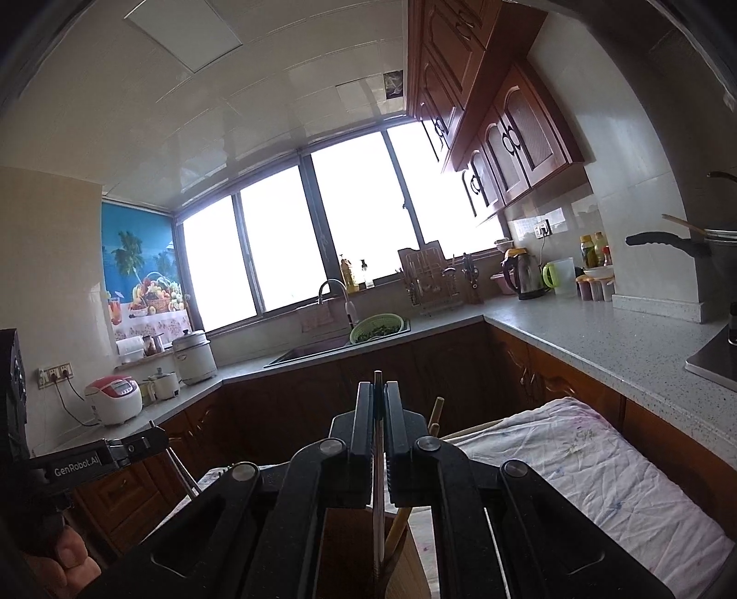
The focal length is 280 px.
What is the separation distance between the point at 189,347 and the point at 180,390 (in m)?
0.278

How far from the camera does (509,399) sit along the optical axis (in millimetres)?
1083

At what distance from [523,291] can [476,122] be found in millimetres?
860

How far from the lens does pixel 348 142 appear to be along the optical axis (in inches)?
76.67

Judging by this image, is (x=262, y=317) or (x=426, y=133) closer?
(x=426, y=133)

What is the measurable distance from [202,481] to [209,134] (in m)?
1.870

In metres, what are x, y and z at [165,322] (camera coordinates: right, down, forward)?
(-1.659, 0.046, 1.809)

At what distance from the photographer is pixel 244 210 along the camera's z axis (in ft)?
6.869

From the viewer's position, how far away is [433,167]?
1909mm

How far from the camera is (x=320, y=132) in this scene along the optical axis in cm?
180.2

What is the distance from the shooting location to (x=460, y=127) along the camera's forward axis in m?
1.106

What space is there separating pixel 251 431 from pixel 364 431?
1647 mm

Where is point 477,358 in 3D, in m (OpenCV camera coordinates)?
(0.482, 0.197, 1.256)

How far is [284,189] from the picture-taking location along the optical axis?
80.46 inches

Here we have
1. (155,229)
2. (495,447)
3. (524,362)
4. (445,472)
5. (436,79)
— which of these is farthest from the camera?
(155,229)

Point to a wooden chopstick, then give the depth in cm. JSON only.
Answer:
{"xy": [399, 525], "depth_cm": 14.0}

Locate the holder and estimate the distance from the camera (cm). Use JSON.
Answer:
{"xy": [350, 544], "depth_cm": 16.1}

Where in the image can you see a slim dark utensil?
(378, 484)

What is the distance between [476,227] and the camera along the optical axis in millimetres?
1889

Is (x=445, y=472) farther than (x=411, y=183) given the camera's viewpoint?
No
